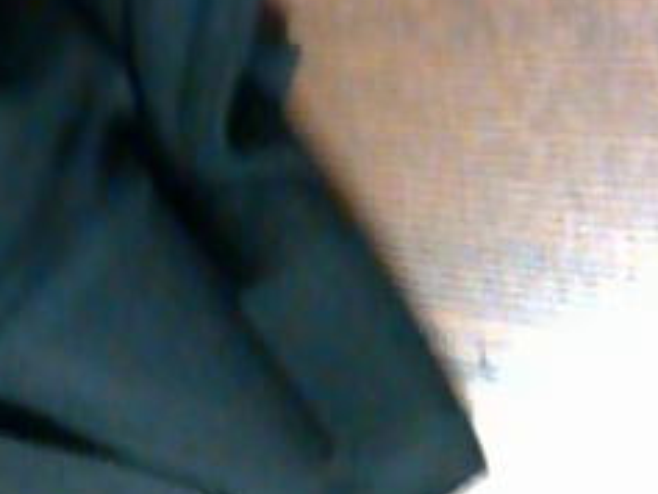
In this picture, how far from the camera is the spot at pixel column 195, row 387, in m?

Estimated at 0.19 metres.

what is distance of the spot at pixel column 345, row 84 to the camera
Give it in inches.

Roughly 8 inches from the viewpoint.

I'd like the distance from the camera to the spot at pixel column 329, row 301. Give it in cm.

I'd estimate 21 centimetres.

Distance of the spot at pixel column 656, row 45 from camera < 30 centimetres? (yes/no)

Yes

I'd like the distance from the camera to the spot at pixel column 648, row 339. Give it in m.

Approximately 0.22 metres.

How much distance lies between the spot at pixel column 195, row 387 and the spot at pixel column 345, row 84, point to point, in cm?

Approximately 7 centimetres.

